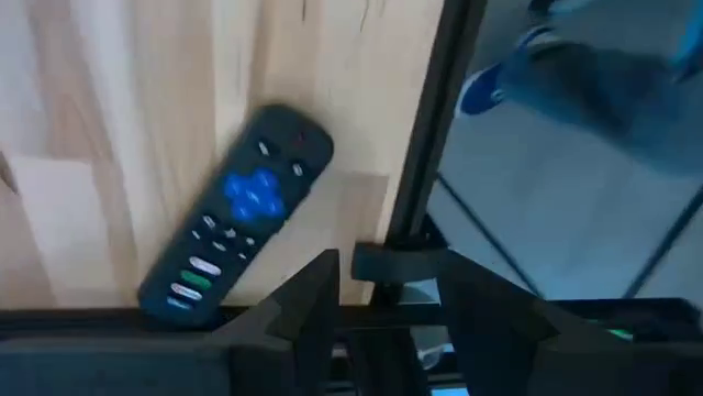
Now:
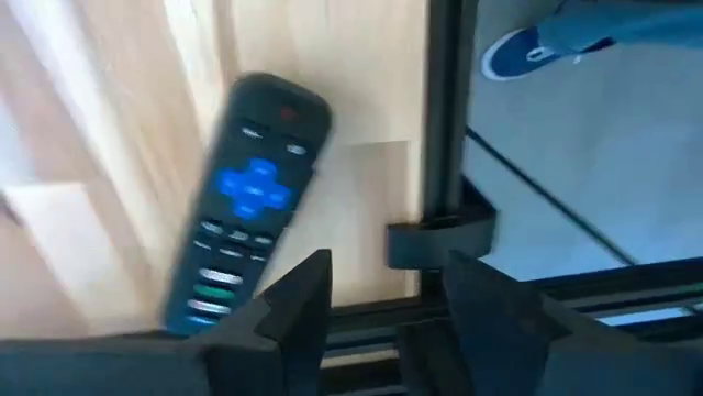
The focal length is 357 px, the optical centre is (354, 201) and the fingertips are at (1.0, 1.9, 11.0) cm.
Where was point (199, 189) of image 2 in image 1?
[204, 187]
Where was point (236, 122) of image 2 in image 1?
[252, 138]
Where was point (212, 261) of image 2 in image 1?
[203, 251]
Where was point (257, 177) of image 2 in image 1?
[260, 186]
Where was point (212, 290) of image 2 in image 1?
[193, 277]
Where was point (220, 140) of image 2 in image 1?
[233, 149]
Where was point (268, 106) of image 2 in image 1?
[281, 131]
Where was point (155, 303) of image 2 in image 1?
[137, 282]
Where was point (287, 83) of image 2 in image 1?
[300, 115]
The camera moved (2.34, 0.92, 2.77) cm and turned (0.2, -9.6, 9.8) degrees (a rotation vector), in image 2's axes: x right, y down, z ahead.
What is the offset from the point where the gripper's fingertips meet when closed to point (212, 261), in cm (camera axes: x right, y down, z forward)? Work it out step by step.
Match in image 1: (203, 251)
Lens distortion: small
Without the rotation = (203, 251) rotated by (-0.2, 9.6, -9.8) degrees = (279, 268)
Parallax in x = 279 - 212 = 67 px
Pixels from centre = 279 - 354 = -75 px
Depth = (focal length * move right - pixels from centre * move ahead) / parallax = (357 * 2.34 - (-75) * 2.77) / 67 = (835.38 - (-207.75)) / 67 = 1043.13 / 67 = 15.6 cm
Right of the camera = (x - centre x) * depth / focal length = (212 - 354) * 15.6 / 357 = -6.2 cm
Down from the camera = (y - centre y) * depth / focal length = (261 - 201) * 15.6 / 357 = 2.6 cm
From the fingertips = (right, down, depth) - fingertips = (-6.2, 2.6, 15.6) - (1.0, 1.9, 11.0) = (-7.2, 0.7, 4.6) cm
Would the fingertips close on that exact spot? no
